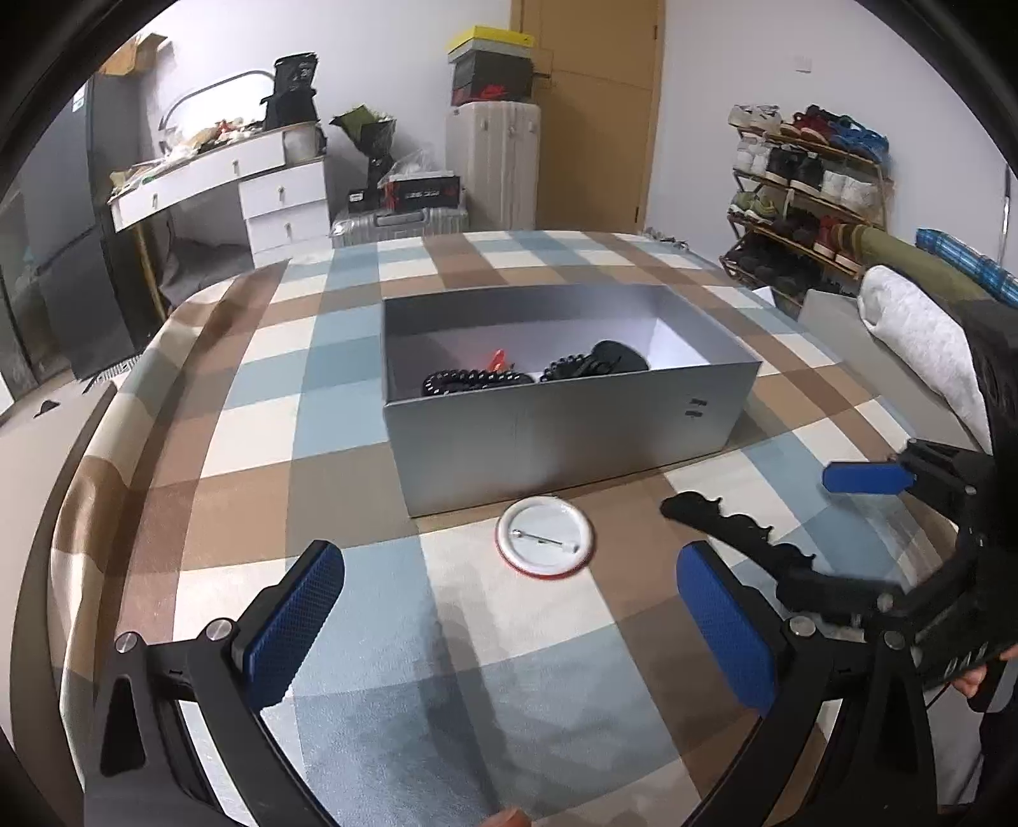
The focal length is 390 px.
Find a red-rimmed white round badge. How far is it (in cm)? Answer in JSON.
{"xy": [542, 535], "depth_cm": 16.8}
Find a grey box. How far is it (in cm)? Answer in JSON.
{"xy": [496, 443], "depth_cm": 15.4}
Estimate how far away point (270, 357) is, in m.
0.271
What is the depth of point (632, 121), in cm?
161.7
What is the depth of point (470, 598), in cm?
14.5
